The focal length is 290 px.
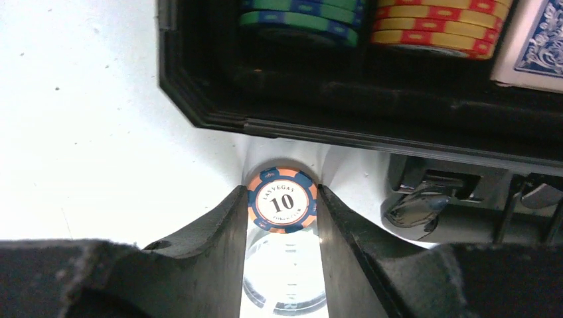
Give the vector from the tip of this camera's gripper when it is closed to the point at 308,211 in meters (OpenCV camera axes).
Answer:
(0.013, 0.010, 0.001)

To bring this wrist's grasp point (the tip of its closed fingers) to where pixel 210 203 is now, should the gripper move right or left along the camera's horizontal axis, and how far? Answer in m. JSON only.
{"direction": "left", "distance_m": 0.039}

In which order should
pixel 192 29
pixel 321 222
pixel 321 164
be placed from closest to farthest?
pixel 192 29, pixel 321 222, pixel 321 164

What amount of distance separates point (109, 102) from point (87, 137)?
23mm

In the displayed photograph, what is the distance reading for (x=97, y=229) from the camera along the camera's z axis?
6.36 inches

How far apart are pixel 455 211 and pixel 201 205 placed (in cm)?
12.7

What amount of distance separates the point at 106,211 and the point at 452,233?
181 millimetres

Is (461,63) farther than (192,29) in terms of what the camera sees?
Yes

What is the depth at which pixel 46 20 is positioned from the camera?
0.122m

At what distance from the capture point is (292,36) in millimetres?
88

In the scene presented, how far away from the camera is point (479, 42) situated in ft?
0.270

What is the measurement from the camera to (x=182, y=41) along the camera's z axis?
7.9cm

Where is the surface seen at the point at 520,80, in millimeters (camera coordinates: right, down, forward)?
(88, -30, 105)

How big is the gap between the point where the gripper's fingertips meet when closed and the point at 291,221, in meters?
0.017

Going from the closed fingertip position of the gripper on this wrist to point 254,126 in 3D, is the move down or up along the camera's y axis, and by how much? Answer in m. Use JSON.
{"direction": "up", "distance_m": 0.027}

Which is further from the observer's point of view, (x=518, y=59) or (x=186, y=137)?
(x=186, y=137)

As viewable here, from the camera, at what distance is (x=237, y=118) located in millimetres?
86

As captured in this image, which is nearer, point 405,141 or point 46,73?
point 405,141

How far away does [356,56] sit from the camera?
3.78 inches

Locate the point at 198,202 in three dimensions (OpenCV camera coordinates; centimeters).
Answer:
(-4.6, 2.3, 15.5)

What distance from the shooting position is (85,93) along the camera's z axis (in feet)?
0.437

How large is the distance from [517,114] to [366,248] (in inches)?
2.89

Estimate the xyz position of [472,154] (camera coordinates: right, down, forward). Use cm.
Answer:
(6.0, -0.2, 9.0)

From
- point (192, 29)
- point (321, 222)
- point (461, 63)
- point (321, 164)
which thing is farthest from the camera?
point (321, 164)

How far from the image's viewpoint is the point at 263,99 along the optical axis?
0.303 feet

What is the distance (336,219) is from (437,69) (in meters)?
0.063

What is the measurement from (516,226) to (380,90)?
10.4 centimetres
